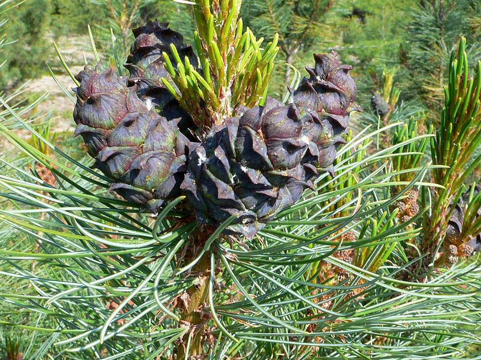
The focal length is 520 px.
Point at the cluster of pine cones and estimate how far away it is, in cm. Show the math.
Pixel: (219, 154)
Opposite edges: (76, 122), (335, 152)
Size in pixels = √((335 - 76)² + (152 - 122)²) = 261 px
Real size ≈ 7.5 cm
Distance from the camera = focal length · real size / size in pixels = 520 · 7.5 / 261 = 14.9 cm
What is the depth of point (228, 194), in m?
0.14
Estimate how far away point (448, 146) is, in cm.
18.8
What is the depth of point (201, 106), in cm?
16.3
